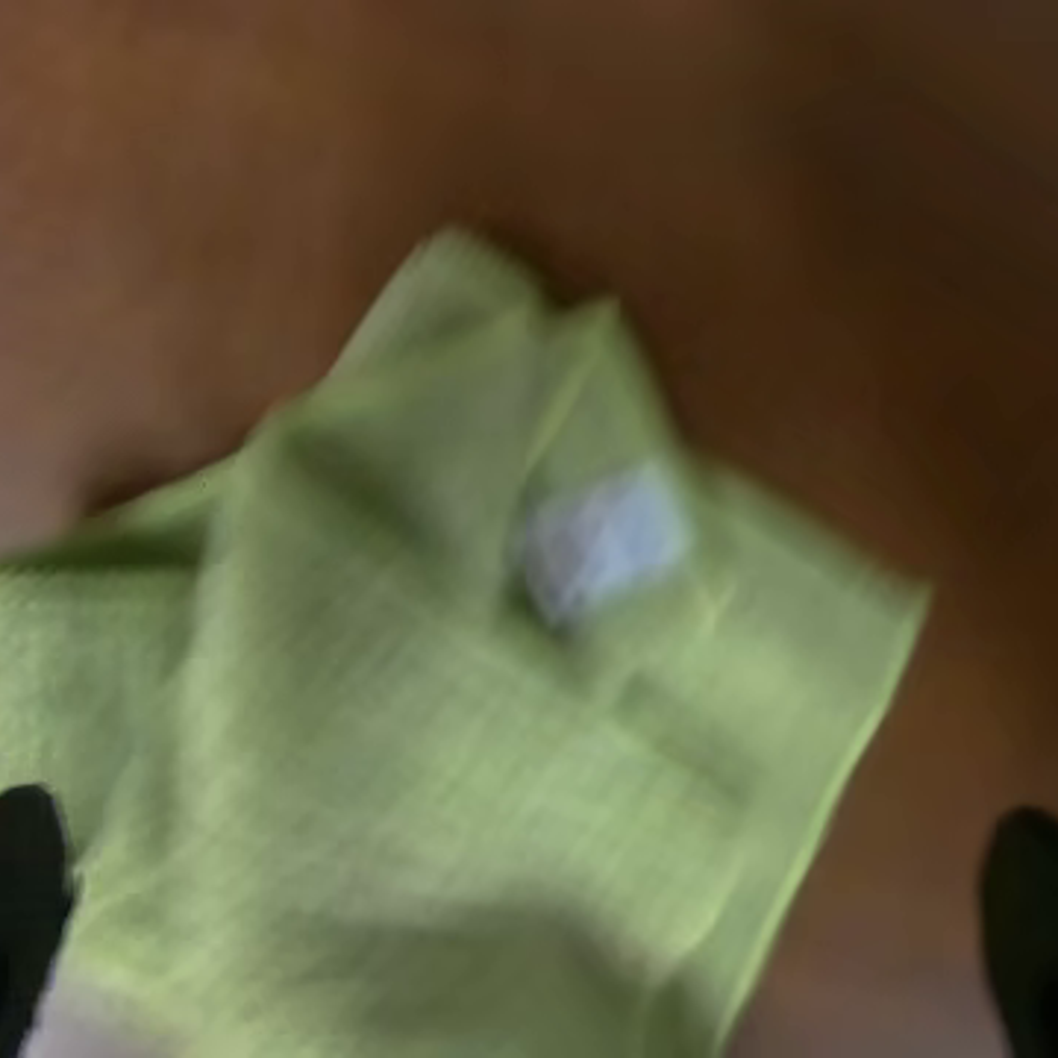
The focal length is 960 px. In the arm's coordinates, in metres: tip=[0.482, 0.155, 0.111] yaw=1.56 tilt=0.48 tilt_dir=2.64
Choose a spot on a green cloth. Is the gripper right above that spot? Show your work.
Green cloth: pixel (445, 745)
Where the gripper would land: (395, 686)
Offset right in the picture ~ 0.011 m
Offset up in the picture ~ -0.014 m
Picture right, in the arm's axes = (cos(yaw), sin(yaw)) = (cos(1.56), sin(1.56)) = (0.011, 1.000)
Picture up, in the arm's axes = (-sin(yaw), cos(yaw)) = (-1.000, 0.011)
Move = offset right * picture right + offset up * picture up = 0.011 * (0.011, 1.000) + (-0.014) * (-1.000, 0.011) = (0.014, 0.011) m
Target = tip + move = (0.482, 0.155) + (0.014, 0.011) = (0.496, 0.166) m
Distance to move = sqrt(0.014**2 + 0.011**2) = 0.018 m
Lined up (within 0.02 m)? 0.018 < 0.02, so yes
